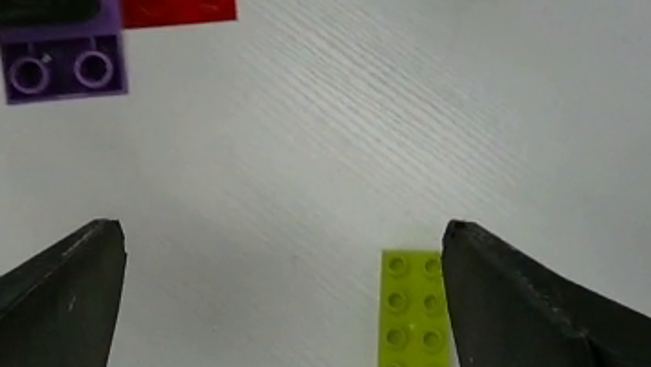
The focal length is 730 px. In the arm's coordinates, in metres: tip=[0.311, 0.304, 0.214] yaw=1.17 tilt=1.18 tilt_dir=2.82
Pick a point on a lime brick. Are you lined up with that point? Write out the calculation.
Lime brick: at (415, 322)
Where the gripper would land if lowered vertically: (374, 312)
Error right in the image ≈ 0.018 m
Error up in the image ≈ -0.004 m
Image right, in the arm's axes = (cos(yaw), sin(yaw)) = (cos(1.17), sin(1.17)) = (0.390, 0.921)
Image up, in the arm's axes = (-sin(yaw), cos(yaw)) = (-0.921, 0.390)
Move = error right × image right + error up × image up = 0.018 × (0.390, 0.921) + (-0.004) × (-0.921, 0.390) = (0.011, 0.015) m
Goal = tip + move = (0.311, 0.304) + (0.011, 0.015) = (0.322, 0.319) m
Length of the move = √(0.011² + 0.015²) = 0.019 m
Lined up (within 0.02 m)? 0.019 < 0.02, so yes
